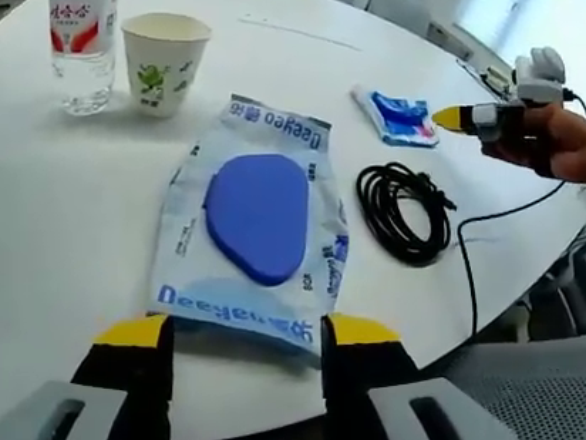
The surface at 430,46 is farther from the camera than the surface at 148,121 by ninety centimetres.
Between the surface at 248,285 and the surface at 451,278, the one lying at greater depth is the surface at 451,278.
The distance from the camera to the surface at 334,321 is ten centimetres.
The camera sees the surface at 481,294 at a depth of twenty-six centimetres.
Relative to the camera, the surface at 167,64 sits at a depth of nineteen centimetres.
